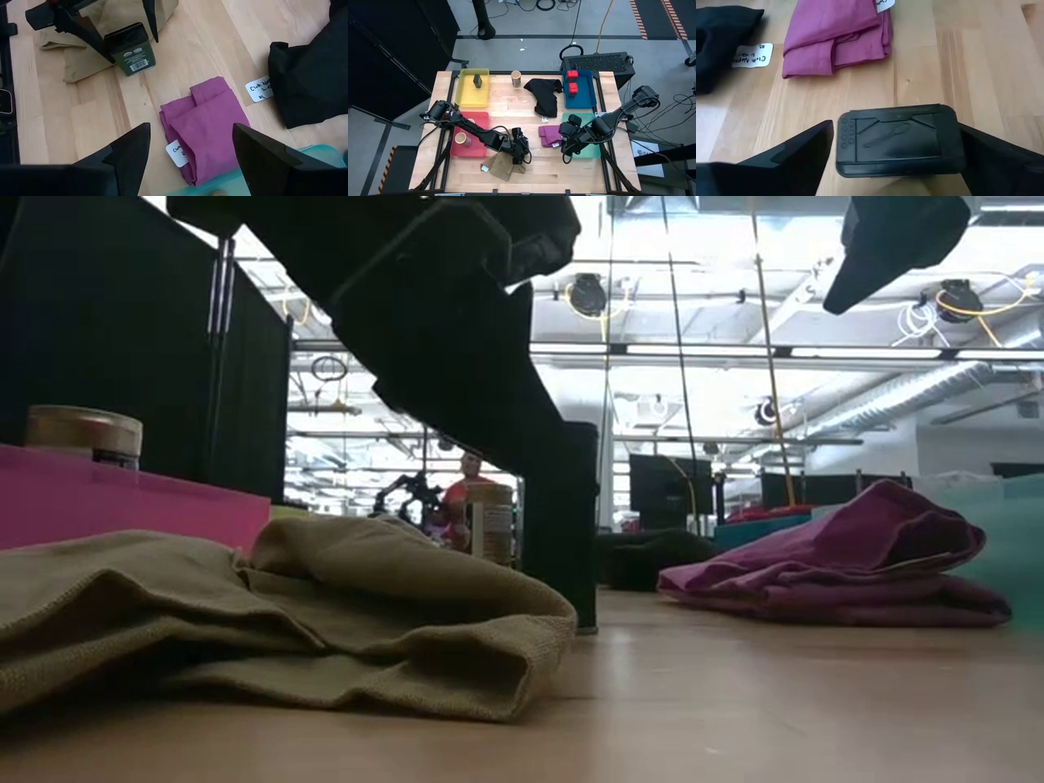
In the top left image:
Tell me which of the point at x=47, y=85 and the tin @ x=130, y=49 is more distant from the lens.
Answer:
The point at x=47, y=85 is further.
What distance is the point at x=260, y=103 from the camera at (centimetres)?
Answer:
The camera is 28.7 centimetres from the point at x=260, y=103.
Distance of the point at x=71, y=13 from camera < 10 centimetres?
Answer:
No
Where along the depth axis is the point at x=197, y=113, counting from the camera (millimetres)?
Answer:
Depth: 247 millimetres.
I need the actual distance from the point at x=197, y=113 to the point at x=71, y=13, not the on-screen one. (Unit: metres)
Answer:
approx 0.203 metres
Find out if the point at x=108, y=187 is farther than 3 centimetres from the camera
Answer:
Yes
